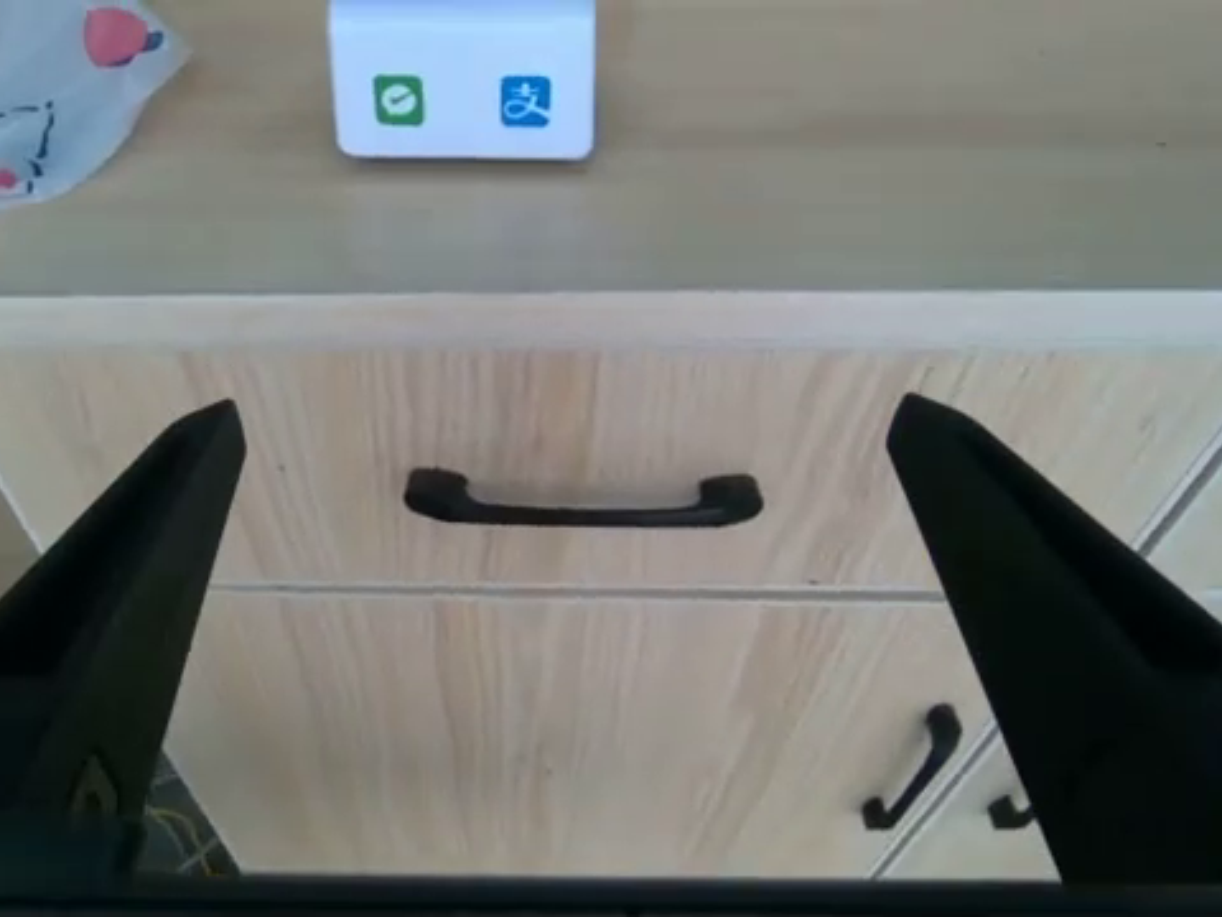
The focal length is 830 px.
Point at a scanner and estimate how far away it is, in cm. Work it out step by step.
Location: (464, 75)
Edge pixels: (332, 80), (594, 80)
Span in the image = 594 − 332 = 262 px
Actual span ≈ 9.2 cm
Distance from the camera = focal length × actual span ÷ span in the image = 830 × 9.2 ÷ 262 = 29.1 cm
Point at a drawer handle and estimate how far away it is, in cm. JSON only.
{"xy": [584, 515], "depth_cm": 31.1}
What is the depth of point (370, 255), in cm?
27.1
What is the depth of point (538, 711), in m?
0.448
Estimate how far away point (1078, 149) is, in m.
0.326
